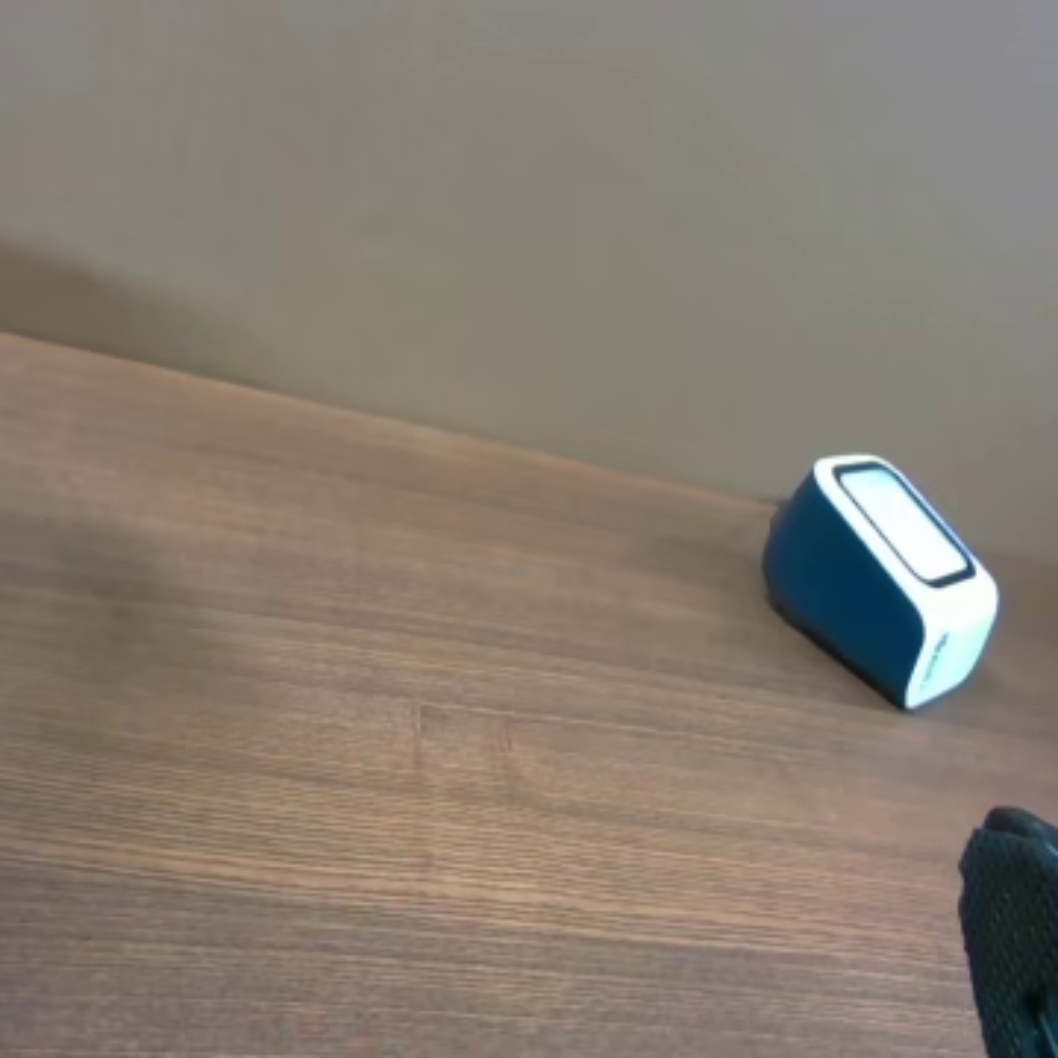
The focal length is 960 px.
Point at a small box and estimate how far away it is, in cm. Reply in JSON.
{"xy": [883, 586], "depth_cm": 48.6}
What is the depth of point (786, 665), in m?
0.50
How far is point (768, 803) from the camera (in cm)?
40.1
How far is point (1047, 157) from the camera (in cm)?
58.4
